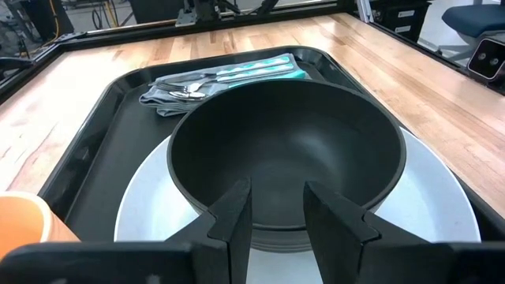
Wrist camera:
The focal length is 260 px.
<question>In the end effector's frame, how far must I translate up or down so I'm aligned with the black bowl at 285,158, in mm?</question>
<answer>Move 38 mm down.</answer>
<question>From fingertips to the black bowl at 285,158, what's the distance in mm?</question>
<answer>My estimate: 130 mm.</answer>
